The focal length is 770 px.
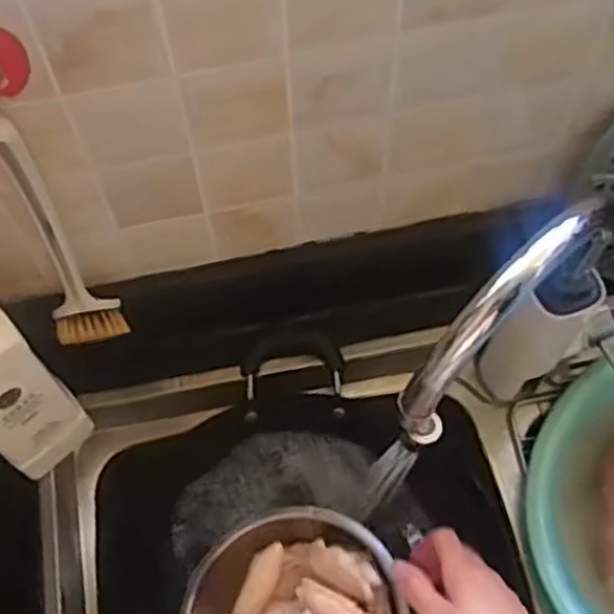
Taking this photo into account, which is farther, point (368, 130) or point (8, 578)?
point (8, 578)

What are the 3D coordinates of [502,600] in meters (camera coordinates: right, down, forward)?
(0.131, 0.197, 0.511)

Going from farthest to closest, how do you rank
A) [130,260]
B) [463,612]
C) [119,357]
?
[119,357]
[130,260]
[463,612]

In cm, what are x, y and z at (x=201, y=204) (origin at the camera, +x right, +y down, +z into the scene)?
(-8.6, -8.3, 63.0)

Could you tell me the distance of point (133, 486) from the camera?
0.813 m

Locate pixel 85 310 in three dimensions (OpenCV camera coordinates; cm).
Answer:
(-18.2, 0.3, 62.9)

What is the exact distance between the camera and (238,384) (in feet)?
2.476

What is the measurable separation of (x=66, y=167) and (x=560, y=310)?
385 millimetres

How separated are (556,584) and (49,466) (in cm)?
46.8

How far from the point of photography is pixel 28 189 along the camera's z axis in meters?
0.541

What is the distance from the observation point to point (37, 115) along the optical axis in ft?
1.685

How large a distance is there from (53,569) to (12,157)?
1.212 feet

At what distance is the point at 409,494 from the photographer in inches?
29.72

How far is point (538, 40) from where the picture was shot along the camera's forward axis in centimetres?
55.2

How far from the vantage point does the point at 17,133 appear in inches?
19.58

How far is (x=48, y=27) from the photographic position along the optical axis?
0.462 m

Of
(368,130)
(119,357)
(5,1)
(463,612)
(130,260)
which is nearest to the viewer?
(5,1)

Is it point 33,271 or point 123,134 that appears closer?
point 123,134

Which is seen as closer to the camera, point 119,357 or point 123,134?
point 123,134

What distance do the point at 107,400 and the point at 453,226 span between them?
14.75 inches

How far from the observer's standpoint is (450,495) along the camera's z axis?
0.733 metres

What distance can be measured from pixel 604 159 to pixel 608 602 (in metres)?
0.391

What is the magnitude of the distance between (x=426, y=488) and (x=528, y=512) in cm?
9.6
